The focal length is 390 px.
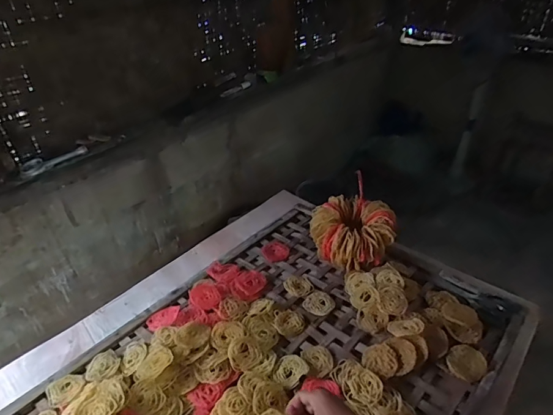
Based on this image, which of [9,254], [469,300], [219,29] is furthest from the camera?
[219,29]

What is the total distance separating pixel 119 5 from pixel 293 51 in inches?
33.99

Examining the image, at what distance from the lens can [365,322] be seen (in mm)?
801

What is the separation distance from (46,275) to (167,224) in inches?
17.62

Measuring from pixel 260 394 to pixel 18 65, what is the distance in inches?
41.94

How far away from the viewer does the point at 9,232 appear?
114.0cm

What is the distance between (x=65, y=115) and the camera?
123.4 centimetres

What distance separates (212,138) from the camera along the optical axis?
164.3 centimetres

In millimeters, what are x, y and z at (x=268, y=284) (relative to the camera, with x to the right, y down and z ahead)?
(-18, 179, 913)

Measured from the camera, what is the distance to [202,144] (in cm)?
162.5

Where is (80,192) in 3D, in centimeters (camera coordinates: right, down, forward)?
(-62.1, -4.8, 127.1)

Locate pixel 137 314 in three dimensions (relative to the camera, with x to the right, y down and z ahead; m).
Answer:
(-0.298, 0.230, 0.856)

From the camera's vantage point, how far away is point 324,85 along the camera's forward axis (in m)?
2.048

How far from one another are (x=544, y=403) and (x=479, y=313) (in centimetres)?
85.5

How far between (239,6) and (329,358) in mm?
1365

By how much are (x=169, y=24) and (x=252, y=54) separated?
1.398 feet

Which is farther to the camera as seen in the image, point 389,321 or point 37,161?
point 37,161

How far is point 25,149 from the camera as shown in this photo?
3.878 feet

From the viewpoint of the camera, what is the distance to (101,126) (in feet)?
4.327

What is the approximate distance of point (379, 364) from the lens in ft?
2.348

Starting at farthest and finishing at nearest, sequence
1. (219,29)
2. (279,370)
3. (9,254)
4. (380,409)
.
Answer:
(219,29) > (9,254) > (279,370) > (380,409)

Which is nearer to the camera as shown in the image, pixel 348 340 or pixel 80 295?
pixel 348 340
